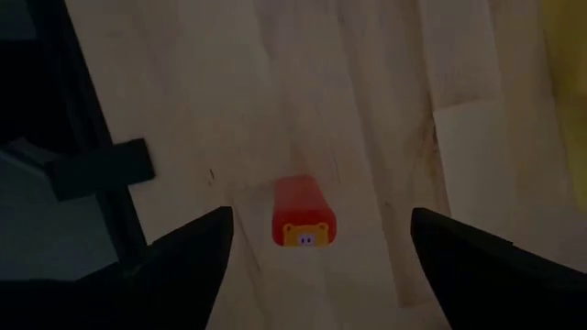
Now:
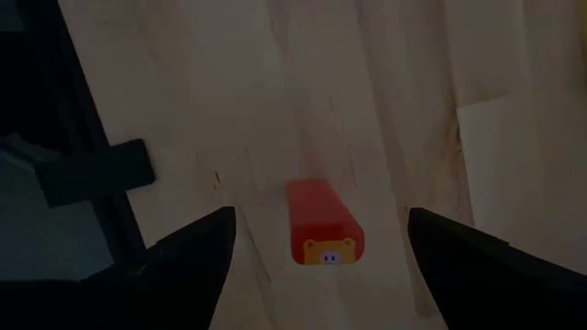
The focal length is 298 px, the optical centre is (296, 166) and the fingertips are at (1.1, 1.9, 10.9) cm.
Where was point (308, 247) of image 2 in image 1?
[287, 230]
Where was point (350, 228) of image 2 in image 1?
[325, 214]
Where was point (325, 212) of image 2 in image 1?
[304, 201]
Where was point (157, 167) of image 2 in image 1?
[156, 164]
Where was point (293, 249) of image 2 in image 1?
[273, 232]
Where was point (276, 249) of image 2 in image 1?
[266, 243]
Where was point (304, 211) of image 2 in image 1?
[286, 200]
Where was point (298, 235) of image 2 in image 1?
[278, 219]
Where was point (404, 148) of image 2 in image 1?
[385, 148]
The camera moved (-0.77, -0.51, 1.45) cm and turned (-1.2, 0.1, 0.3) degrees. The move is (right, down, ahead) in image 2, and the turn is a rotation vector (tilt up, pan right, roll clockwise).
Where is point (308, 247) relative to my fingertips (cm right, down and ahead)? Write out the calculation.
Same point in image 1: (287, 230)
Lens distortion: small
With the camera's turn undone = (287, 230) rotated by (1.2, -0.1, -0.3) degrees = (287, 224)
Parallax in y = 224 - 247 = -23 px
Pixels from centre = 224 - 166 = 58 px
Depth = (focal length * move down - pixels from centre * move ahead) / parallax = (298 * (-0.51) - 58 * 1.45) / (-23) = (-151.98 - 84.1) / (-23) = -236.08 / (-23) = 10.3 cm
Right of the camera = (x - centre x) * depth / focal length = (308 - 296) * 10.3 / 298 = 0.4 cm
Down from the camera = (y - centre y) * depth / focal length = (247 - 166) * 10.3 / 298 = 2.8 cm
Offset = (right, down, depth) - fingertips = (0.4, 2.8, 10.3) - (1.1, 1.9, 10.9) = (-0.7, 0.9, -0.6) cm
If I closed now, would that point be between the fingertips? yes
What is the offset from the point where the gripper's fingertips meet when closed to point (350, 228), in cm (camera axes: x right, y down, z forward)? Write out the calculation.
Same point in image 1: (325, 214)
Lens distortion: small
With the camera's turn undone = (325, 214) rotated by (1.2, -0.1, -0.3) degrees = (325, 207)
Parallax in x = 325 - 350 = -25 px
Pixels from centre = 325 - 296 = 29 px
Depth = (focal length * move right - pixels from centre * move ahead) / parallax = (298 * (-0.77) - 29 * 1.45) / (-25) = (-229.46 - 42.05) / (-25) = -271.51 / (-25) = 10.9 cm
Right of the camera = (x - centre x) * depth / focal length = (350 - 296) * 10.9 / 298 = 2.0 cm
Down from the camera = (y - centre y) * depth / focal length = (228 - 166) * 10.9 / 298 = 2.3 cm
Offset = (right, down, depth) - fingertips = (2.0, 2.3, 10.9) - (1.1, 1.9, 10.9) = (0.9, 0.4, 0.0) cm
If I closed now, would that point be between the fingertips? yes
